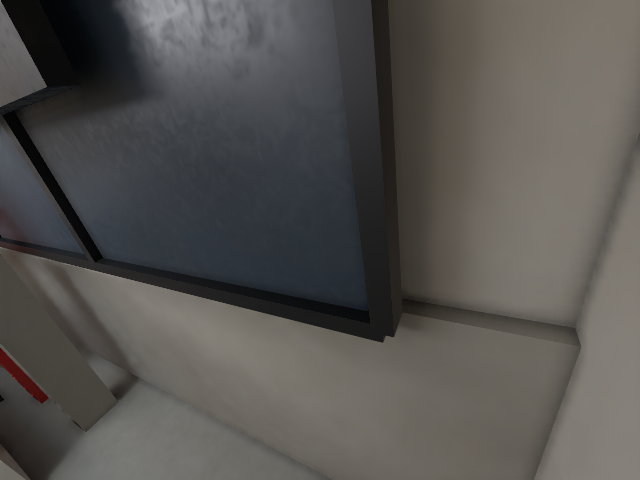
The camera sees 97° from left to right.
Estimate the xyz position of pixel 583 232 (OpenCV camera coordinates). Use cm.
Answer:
(45.1, -1.3, 48.3)

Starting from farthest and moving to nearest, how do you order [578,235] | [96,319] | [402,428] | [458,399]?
[96,319], [402,428], [458,399], [578,235]

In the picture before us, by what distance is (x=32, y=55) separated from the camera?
53.1 cm

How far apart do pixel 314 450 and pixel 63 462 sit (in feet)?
5.309

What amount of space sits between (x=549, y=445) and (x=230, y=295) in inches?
34.25

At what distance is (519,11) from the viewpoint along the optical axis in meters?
0.392

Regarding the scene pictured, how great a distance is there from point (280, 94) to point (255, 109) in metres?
0.064

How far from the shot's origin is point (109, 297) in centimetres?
160.1

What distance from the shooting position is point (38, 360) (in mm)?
1626

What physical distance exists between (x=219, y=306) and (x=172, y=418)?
1.329 meters

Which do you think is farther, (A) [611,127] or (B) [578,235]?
(B) [578,235]

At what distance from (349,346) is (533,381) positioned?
1.441ft

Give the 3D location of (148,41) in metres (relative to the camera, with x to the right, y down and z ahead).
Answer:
(-0.339, -0.393, 0.557)

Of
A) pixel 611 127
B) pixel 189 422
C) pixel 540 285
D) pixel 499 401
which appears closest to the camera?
pixel 611 127

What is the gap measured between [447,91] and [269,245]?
47.7 cm

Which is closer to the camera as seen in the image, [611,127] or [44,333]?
[611,127]

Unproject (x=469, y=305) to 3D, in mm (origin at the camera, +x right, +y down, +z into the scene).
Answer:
(344, 151, 649)

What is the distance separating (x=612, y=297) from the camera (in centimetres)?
43.2

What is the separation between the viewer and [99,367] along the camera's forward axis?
7.761 feet

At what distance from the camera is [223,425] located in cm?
174.6

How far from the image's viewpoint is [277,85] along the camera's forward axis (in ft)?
1.579

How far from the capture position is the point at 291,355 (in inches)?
39.87

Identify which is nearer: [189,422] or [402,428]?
[402,428]
